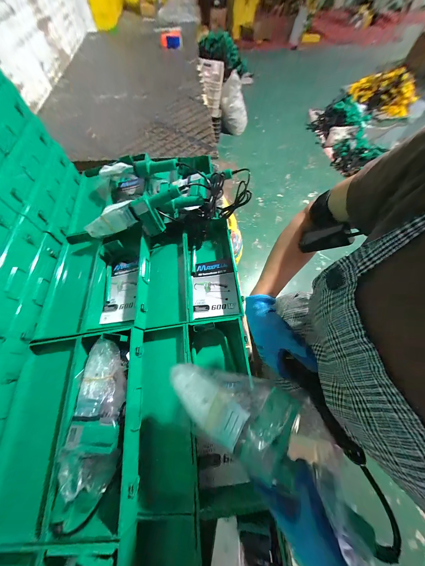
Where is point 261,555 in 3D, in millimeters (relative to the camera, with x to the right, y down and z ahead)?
(94, 529, 359)

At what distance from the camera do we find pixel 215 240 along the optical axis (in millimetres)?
665

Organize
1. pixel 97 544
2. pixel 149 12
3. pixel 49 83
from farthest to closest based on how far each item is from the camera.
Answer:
1. pixel 149 12
2. pixel 49 83
3. pixel 97 544

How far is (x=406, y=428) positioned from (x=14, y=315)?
0.732 metres

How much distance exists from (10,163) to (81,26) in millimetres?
1666

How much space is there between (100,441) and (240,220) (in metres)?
1.553

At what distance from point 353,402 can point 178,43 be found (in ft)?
7.378

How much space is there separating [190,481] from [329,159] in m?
2.553

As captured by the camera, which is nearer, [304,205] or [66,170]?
[66,170]

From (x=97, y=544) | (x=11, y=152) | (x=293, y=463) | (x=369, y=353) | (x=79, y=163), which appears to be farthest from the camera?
(x=79, y=163)

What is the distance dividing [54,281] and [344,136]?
9.458 feet

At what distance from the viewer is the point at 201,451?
0.416 meters

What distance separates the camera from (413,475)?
14.5 centimetres

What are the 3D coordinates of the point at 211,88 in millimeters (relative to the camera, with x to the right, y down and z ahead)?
(-8, -1604, 1526)

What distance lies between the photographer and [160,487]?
16.24 inches

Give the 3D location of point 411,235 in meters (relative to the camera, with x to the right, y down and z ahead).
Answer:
(0.167, -0.040, 0.156)

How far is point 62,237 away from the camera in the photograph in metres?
0.636

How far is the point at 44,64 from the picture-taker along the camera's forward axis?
0.986m

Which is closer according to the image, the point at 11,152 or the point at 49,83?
the point at 11,152

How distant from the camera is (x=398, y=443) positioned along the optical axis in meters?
0.154

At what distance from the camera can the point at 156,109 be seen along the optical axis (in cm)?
103.4

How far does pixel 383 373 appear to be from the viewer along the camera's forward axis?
160 millimetres
